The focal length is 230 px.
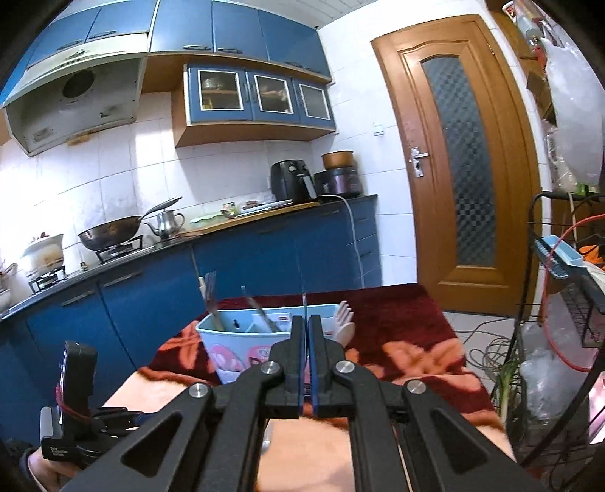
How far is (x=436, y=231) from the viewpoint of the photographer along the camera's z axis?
3.965 ft

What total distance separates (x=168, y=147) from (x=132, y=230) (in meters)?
0.608

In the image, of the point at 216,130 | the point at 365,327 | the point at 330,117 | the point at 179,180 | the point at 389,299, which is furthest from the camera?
the point at 330,117

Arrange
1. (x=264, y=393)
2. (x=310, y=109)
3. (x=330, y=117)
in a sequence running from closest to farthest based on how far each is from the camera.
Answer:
(x=264, y=393) < (x=310, y=109) < (x=330, y=117)

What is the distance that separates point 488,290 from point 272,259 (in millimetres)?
1261

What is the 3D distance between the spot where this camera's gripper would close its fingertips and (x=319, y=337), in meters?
0.026

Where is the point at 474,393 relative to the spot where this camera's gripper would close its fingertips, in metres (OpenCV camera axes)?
(0.207, 0.123, 0.060)

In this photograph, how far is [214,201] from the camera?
4.265ft

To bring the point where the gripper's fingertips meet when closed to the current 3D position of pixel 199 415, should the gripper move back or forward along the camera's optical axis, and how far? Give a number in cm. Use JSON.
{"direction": "back", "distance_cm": 7.4}

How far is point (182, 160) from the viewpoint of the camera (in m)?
1.132

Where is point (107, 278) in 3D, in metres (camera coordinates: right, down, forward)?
(-0.647, 0.052, 0.563)

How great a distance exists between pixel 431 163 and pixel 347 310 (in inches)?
49.65

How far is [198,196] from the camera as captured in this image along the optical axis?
1229 mm

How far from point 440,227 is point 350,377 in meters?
1.391

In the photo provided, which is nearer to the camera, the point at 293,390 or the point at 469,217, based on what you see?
the point at 293,390

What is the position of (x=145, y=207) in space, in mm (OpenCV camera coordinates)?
(-858, -297, 1025)

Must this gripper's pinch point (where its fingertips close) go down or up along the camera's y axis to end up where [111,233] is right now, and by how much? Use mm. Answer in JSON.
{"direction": "up", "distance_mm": 149}

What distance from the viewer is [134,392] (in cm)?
28.2

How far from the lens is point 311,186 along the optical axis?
1.275 m

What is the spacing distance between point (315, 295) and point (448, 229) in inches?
40.95

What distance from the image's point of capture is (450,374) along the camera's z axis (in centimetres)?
23.6

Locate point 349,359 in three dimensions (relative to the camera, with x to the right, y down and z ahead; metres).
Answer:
(0.071, 0.148, 0.328)

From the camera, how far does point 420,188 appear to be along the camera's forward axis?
1.191m

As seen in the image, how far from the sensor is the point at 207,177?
1.251m

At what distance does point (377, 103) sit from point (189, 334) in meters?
1.640

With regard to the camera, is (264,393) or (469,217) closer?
(264,393)
